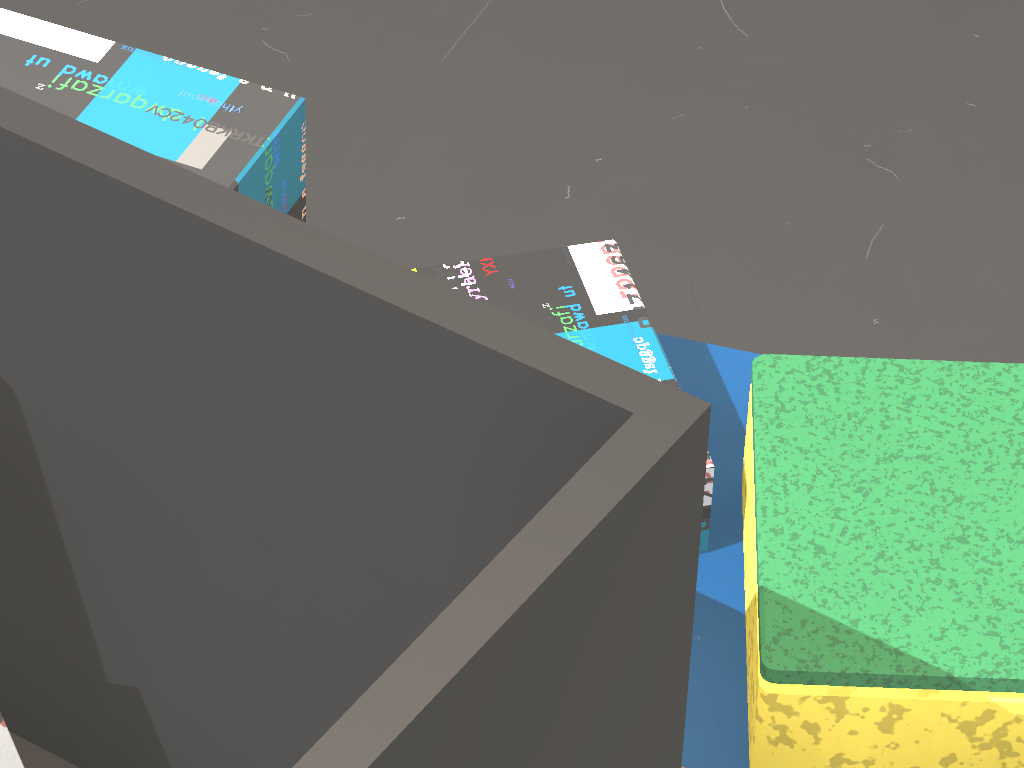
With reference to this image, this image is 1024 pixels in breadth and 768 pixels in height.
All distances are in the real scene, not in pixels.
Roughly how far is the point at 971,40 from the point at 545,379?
1.650m

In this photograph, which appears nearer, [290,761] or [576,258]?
[290,761]

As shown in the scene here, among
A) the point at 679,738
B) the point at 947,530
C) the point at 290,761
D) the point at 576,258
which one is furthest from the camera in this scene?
the point at 576,258

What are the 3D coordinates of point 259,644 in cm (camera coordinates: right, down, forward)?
(-5.0, 5.1, 81.9)

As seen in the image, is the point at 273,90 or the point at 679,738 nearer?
the point at 679,738

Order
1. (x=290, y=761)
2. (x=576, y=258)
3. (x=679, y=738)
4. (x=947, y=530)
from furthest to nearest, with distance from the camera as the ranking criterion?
(x=576, y=258), (x=947, y=530), (x=290, y=761), (x=679, y=738)

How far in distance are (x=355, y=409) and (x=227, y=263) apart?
3.5 centimetres

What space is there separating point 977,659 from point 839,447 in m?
0.069

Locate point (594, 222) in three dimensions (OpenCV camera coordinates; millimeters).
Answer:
(44, -86, 2216)

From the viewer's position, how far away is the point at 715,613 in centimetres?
92.5

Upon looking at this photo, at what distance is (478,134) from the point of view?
7.446ft

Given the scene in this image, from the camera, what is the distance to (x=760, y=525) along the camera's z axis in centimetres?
89.2

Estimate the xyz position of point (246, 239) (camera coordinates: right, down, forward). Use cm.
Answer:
(-4.8, -2.6, 75.2)

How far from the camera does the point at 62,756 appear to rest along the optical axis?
2.893 ft

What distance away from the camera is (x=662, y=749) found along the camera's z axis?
77.0 cm

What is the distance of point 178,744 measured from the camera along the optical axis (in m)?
0.855

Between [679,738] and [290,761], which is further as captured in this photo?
[290,761]

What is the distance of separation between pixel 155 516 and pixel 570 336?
0.165m

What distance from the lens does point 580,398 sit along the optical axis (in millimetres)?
725

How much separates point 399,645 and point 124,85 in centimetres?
20.1

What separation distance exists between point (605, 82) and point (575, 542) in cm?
162.5

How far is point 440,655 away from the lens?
67.4cm

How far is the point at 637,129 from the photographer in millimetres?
2277
